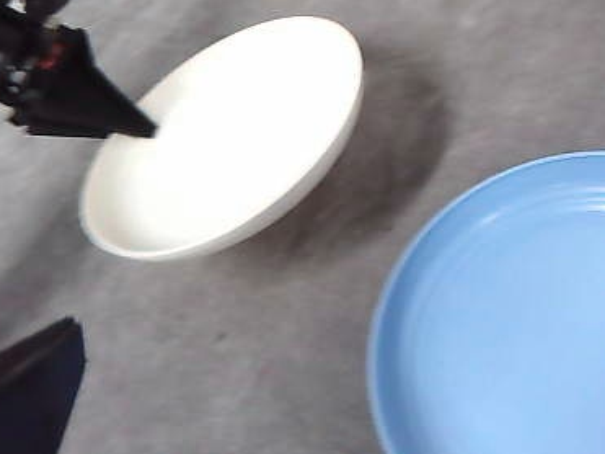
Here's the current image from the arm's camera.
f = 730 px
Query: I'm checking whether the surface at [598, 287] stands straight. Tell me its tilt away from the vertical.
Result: 85 degrees.
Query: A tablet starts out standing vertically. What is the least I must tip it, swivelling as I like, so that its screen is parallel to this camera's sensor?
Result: 47 degrees.
